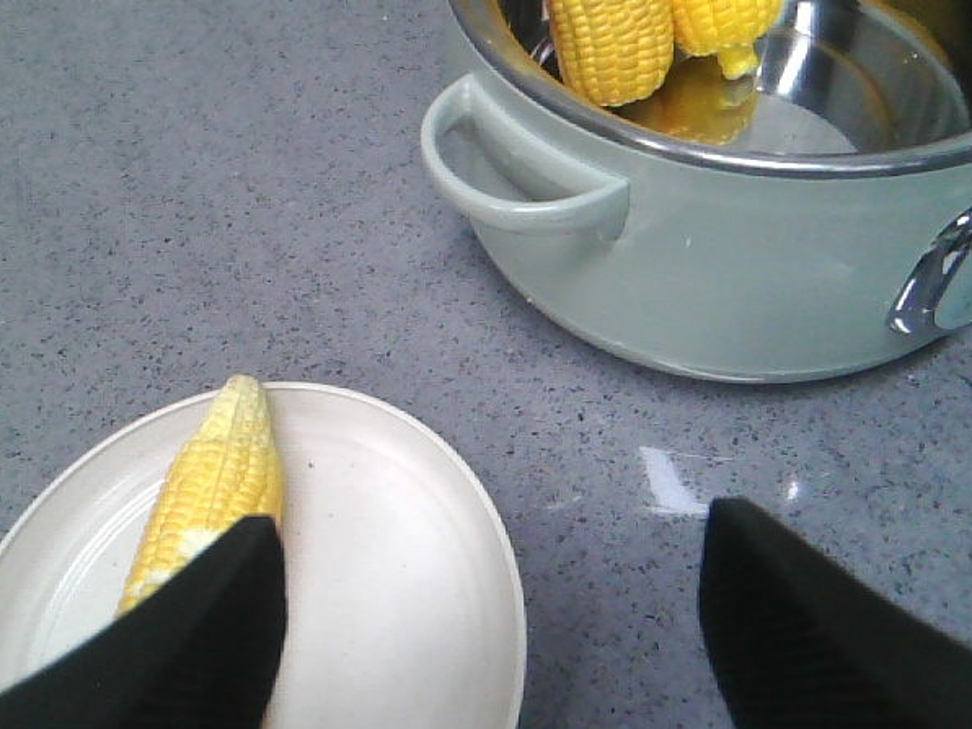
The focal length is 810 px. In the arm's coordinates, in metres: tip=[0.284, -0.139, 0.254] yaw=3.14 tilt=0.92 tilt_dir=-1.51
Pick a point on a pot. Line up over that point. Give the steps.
Pot: pixel (821, 237)
Going straight down, the gripper lands at: (520, 708)
Gap right in the image ~ 0.094 m
Gap up in the image ~ 0.116 m
Image right, in the arm's axes = (cos(yaw), sin(yaw)) = (cos(3.14), sin(3.14)) = (-1.000, 0.002)
Image up, in the arm's axes = (-sin(yaw), cos(yaw)) = (-0.002, -1.000)
Move = gap right * image right + gap up * image up = 0.094 * (-1.000, 0.002) + 0.116 * (-0.002, -1.000) = (-0.094, -0.116) m
Target = tip + move = (0.284, -0.139) + (-0.094, -0.116) = (0.190, -0.255) m
Distance to move = sqrt((-0.094)**2 + (-0.116)**2) = 0.149 m
Lined up before the move (within 0.02 m)? 0.149 >= 0.02, so no
